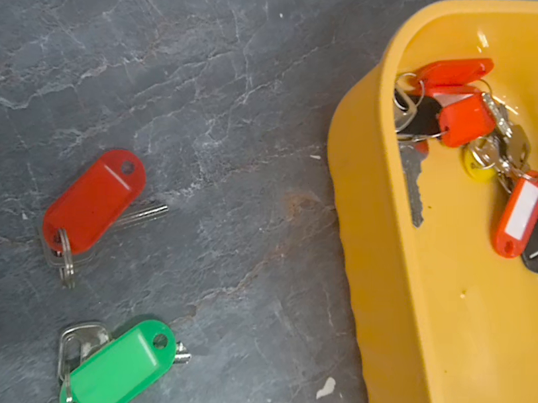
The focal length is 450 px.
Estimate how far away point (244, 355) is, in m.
0.201
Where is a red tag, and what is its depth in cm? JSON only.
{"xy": [106, 188], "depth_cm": 18.9}
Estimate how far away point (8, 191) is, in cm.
18.0
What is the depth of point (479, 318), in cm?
24.3
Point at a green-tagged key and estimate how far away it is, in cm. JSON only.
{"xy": [123, 368], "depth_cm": 18.0}
